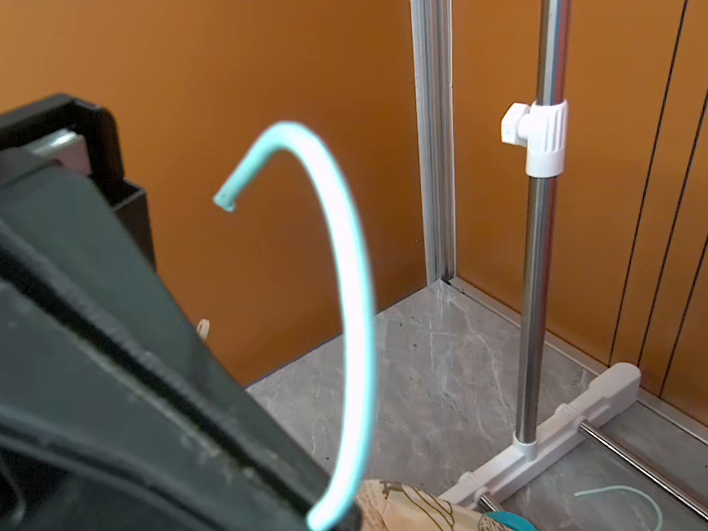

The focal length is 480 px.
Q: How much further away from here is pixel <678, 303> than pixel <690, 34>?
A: 4.0 inches
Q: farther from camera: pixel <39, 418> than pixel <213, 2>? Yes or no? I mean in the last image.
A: no
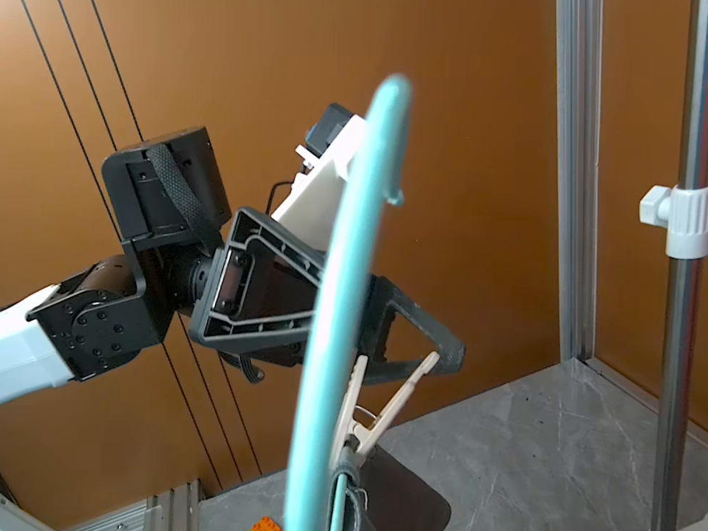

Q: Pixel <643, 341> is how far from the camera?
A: 31.4 inches
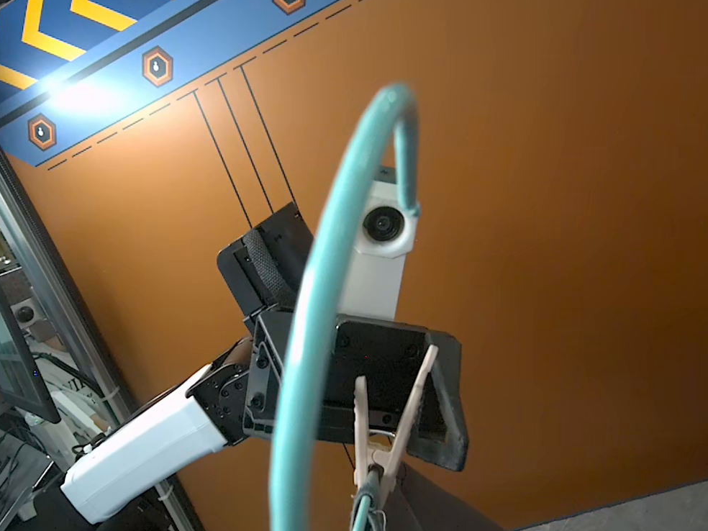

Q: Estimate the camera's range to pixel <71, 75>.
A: 25.8 inches
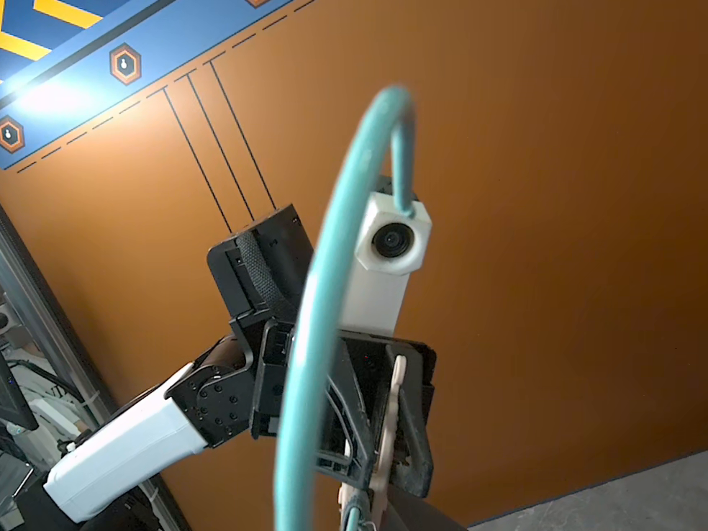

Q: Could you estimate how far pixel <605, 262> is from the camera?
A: 27.5 inches
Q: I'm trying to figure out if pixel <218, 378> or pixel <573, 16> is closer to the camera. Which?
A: pixel <218, 378>
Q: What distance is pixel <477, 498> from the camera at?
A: 30.8 inches
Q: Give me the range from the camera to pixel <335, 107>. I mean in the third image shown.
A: 25.7 inches
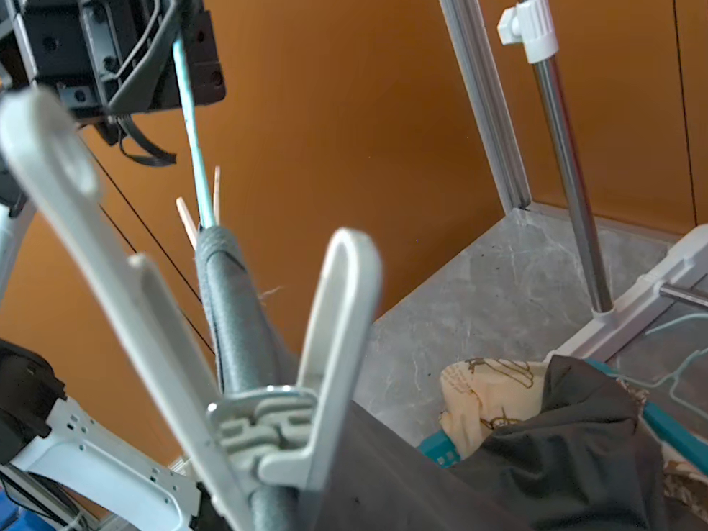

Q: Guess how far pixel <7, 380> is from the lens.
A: 15.6 inches
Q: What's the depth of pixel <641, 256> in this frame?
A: 29.7 inches
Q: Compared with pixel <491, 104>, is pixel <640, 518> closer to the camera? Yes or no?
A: yes
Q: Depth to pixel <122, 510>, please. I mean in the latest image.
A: 19.0 inches
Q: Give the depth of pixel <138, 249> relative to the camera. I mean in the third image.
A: 27.8 inches
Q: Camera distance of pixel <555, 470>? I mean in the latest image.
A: 15.5 inches
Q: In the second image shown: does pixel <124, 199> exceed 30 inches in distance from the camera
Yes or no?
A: no
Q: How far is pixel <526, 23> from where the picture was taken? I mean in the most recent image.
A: 18.8 inches
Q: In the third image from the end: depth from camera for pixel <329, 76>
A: 25.5 inches
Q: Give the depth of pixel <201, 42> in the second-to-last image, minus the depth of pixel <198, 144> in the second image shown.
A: 13.0 inches
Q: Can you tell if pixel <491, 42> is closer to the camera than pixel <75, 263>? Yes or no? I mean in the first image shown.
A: no
